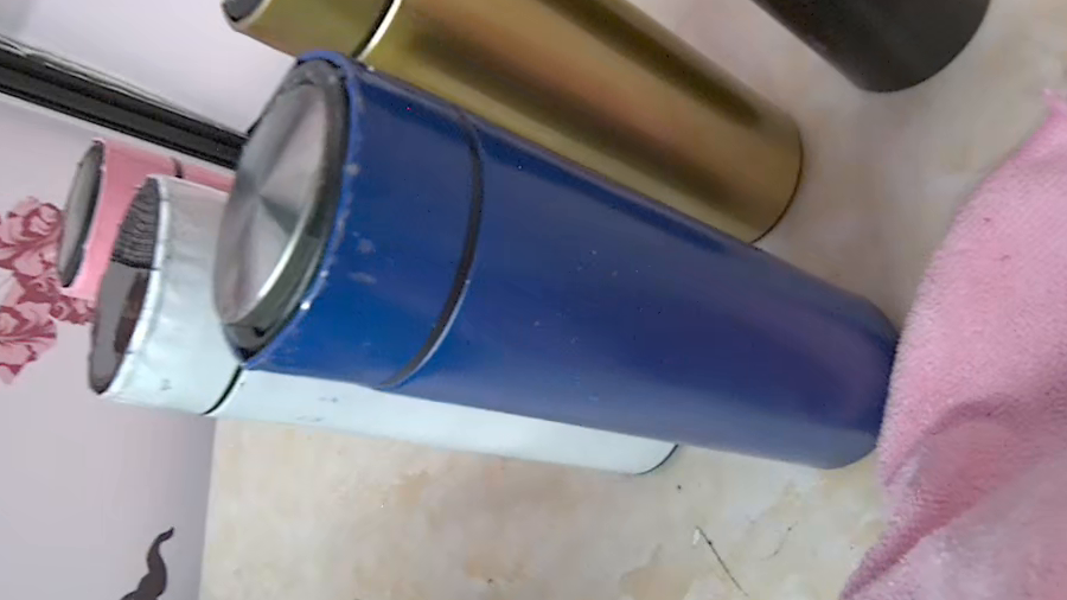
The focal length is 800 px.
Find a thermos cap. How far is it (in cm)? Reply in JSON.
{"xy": [281, 204], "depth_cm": 15.9}
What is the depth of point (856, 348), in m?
0.266
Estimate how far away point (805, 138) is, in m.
0.343
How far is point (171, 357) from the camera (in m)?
0.219
